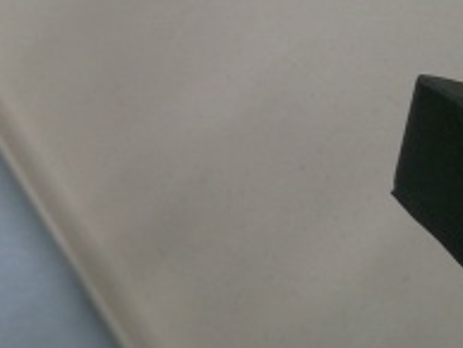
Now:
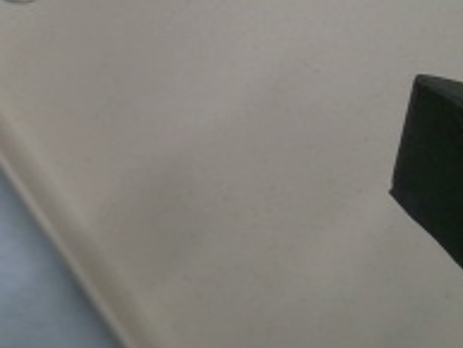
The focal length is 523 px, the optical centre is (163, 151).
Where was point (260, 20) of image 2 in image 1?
[246, 16]
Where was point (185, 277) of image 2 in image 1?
[166, 251]
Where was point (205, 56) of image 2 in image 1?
[193, 48]
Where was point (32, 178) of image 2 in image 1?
[27, 156]
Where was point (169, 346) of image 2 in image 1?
[147, 314]
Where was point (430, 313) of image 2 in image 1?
[395, 292]
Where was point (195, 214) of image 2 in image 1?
[177, 194]
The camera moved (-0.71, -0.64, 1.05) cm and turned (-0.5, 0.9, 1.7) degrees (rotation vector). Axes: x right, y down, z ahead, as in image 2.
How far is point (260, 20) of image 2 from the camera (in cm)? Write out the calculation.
In image 1: (246, 16)
Lens distortion: small
With the camera's turn undone = (246, 16) rotated by (0.5, -0.9, -1.7) degrees = (234, 9)
Shift in x = 234 − 260 = -26 px
Pixels from centre = 234 − 163 = 71 px
Depth = (focal length × move right − pixels from centre × move ahead) / shift = (523 × (-0.71) − 71 × 1.05) / (-26) = (-371.33 − 74.55) / (-26) = -445.88 / (-26) = 17.1 cm
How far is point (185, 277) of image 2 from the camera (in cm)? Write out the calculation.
In image 1: (166, 251)
Lens distortion: small
With the camera's turn undone = (166, 251) rotated by (0.5, -0.9, -1.7) degrees = (161, 246)
Shift in y = 246 − 277 = -31 px
Pixels from centre = 246 − 151 = 95 px
Depth = (focal length × move down − pixels from centre × move ahead) / shift = (523 × (-0.64) − 95 × 1.05) / (-31) = (-334.72 − 99.75) / (-31) = -434.47 / (-31) = 14.0 cm
